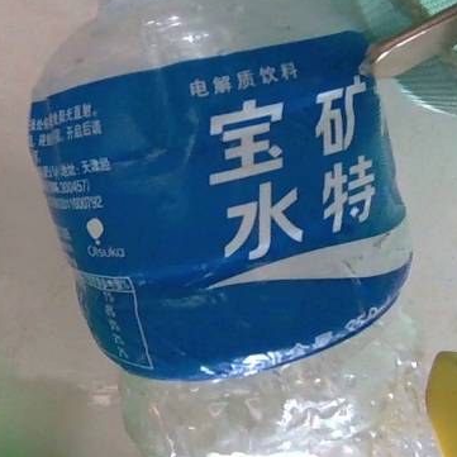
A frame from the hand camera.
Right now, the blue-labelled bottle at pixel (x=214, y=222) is 3.7cm from the gripper tips.
